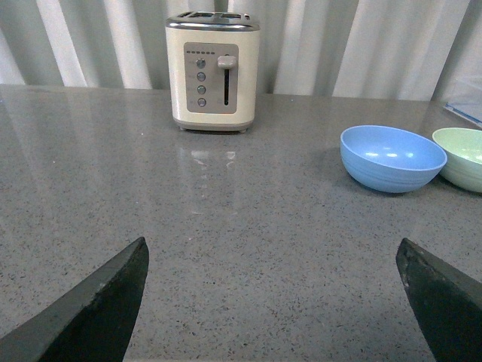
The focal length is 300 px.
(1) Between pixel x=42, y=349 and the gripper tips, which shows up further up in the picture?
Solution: the gripper tips
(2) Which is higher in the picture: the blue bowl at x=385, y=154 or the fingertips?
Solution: the blue bowl at x=385, y=154
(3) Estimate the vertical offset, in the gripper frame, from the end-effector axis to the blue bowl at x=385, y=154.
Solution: down: 11.8 cm
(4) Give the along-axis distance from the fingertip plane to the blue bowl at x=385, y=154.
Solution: 33.8 cm
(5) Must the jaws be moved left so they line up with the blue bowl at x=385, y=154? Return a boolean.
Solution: false
